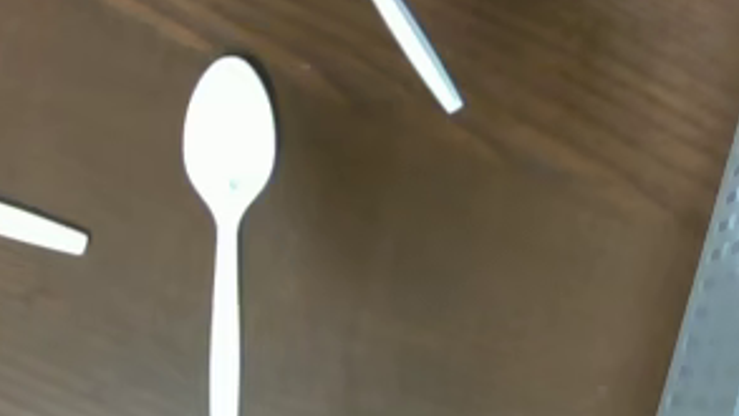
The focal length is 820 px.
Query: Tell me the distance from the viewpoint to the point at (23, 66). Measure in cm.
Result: 35.4
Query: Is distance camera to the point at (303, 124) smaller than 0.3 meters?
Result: No
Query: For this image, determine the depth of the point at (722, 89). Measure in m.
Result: 0.389
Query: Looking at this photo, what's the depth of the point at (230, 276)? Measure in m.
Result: 0.346
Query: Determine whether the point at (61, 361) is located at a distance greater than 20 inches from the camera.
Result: No
